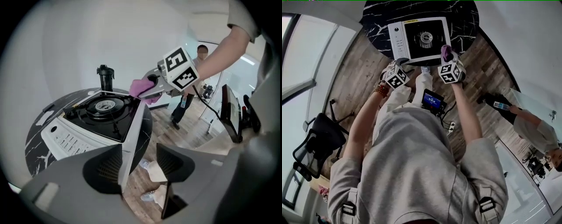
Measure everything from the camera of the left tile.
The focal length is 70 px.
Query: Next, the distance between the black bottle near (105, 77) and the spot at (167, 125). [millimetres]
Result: 1392 mm
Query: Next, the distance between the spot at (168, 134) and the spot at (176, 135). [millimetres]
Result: 186 mm
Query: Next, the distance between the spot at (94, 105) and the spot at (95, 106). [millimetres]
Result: 9 mm
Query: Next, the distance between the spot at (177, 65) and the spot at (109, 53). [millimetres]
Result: 951 mm
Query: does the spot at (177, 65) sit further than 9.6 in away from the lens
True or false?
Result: false
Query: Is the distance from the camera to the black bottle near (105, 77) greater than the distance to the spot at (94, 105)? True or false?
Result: true
